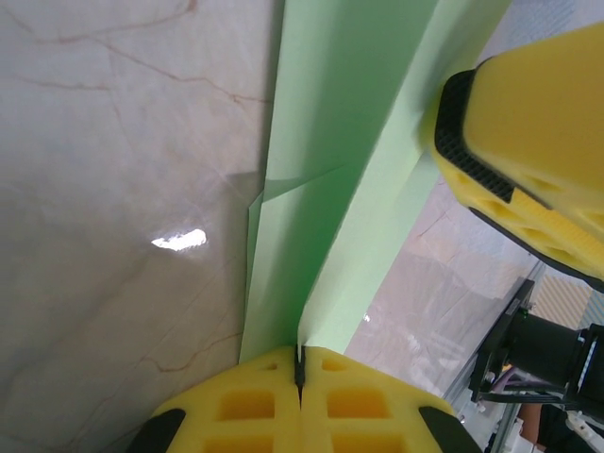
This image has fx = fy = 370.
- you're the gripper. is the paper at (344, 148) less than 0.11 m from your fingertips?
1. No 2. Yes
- 2
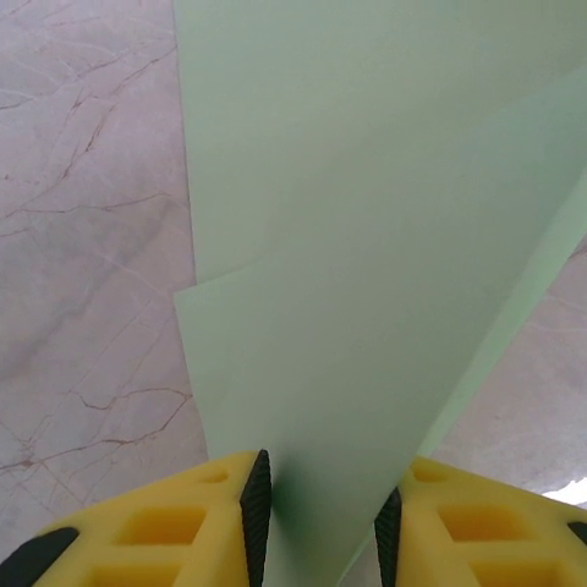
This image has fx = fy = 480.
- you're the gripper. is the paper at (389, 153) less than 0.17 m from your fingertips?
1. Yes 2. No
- 1
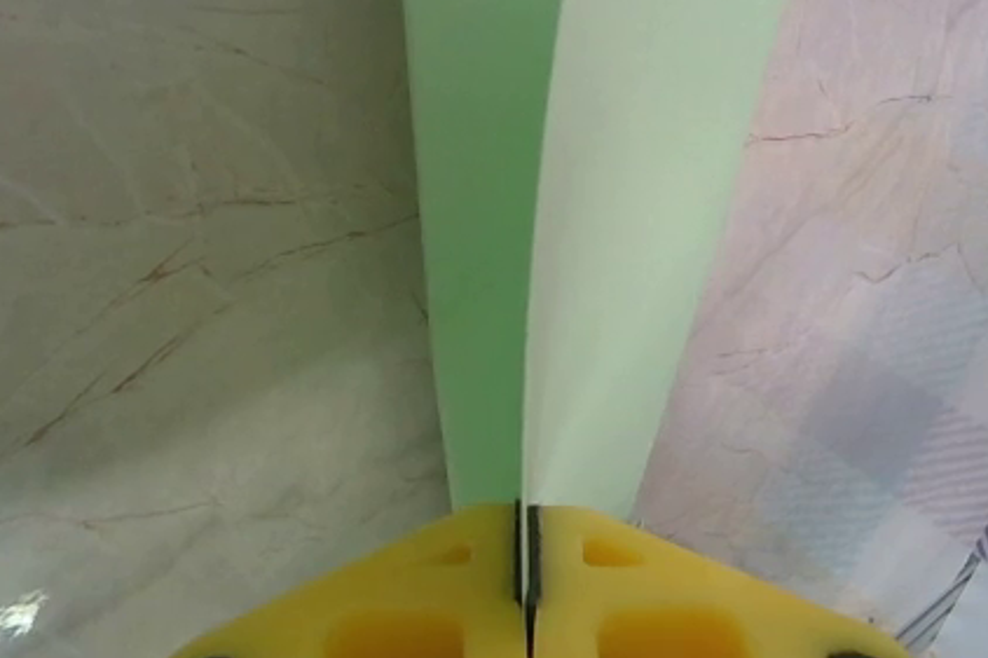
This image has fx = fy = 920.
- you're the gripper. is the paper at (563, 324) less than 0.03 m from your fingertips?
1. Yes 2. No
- 2
